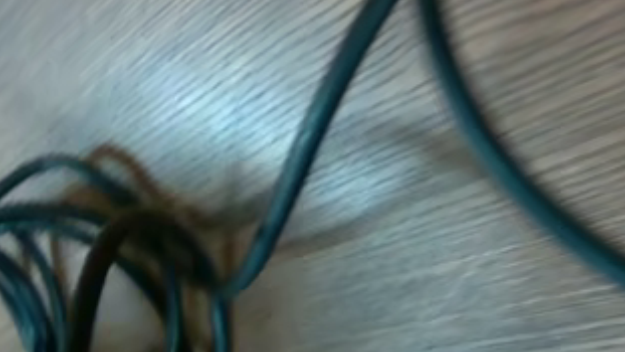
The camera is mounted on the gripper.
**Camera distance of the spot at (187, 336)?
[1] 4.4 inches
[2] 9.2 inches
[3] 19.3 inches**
[2] 9.2 inches

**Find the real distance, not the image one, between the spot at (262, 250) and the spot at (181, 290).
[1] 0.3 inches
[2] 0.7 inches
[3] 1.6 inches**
[3] 1.6 inches

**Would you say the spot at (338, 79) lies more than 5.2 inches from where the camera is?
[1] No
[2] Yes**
[2] Yes

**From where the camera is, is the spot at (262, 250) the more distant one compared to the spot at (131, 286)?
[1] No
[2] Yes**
[1] No

